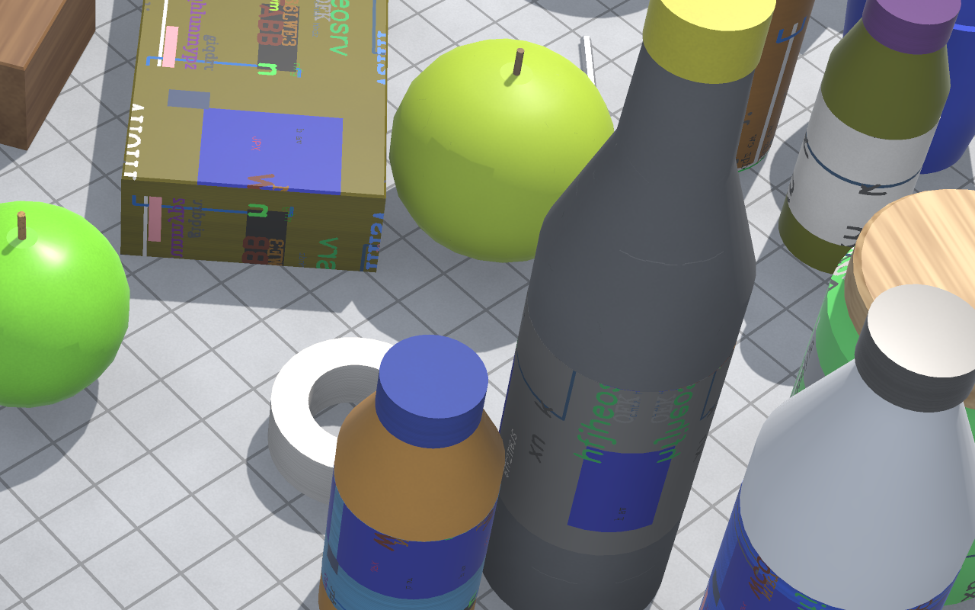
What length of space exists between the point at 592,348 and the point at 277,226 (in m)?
0.195

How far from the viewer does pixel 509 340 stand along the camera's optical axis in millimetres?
782

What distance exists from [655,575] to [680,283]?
13.7 cm

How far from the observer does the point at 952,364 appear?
54.4 cm

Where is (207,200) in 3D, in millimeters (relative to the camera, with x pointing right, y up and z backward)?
(-94, 35, -766)

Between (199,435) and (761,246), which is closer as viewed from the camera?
(199,435)

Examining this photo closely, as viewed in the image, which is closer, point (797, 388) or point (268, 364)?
point (797, 388)

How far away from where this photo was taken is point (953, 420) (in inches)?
22.12

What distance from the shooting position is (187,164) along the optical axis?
765 mm

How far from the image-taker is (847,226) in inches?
31.68

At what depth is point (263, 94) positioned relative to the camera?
31.22 inches

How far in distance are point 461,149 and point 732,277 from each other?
0.173m

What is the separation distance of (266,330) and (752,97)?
0.194 metres

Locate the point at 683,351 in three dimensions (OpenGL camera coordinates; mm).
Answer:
(52, -13, -610)

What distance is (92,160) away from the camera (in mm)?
814

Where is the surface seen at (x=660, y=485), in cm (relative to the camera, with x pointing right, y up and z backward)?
(4.9, -5.2, -65.6)

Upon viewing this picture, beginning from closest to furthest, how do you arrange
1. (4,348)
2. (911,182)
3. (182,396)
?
(4,348)
(182,396)
(911,182)

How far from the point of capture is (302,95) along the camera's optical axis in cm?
79.5

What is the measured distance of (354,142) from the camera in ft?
2.567

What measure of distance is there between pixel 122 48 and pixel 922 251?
33.0 cm

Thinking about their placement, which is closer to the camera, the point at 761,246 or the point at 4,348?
the point at 4,348

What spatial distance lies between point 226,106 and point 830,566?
30.6 cm

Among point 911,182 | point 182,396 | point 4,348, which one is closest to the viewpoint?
point 4,348
